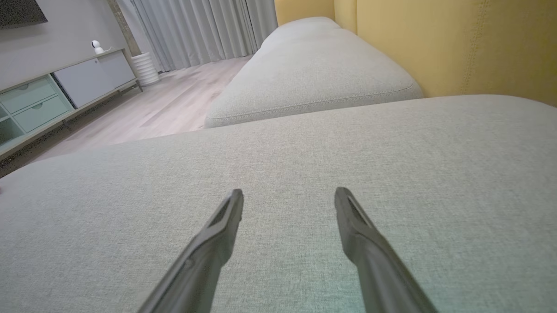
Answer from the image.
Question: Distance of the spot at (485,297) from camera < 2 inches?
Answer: No.

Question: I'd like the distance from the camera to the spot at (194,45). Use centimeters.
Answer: ~354.3 centimeters.

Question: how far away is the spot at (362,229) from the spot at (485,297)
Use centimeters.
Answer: ~11.1 centimeters.

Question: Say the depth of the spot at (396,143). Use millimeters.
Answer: ~252 millimeters.

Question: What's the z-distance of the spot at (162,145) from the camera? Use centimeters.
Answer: ~38.7 centimeters.

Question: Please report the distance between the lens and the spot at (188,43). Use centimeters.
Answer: ~353.8 centimeters.

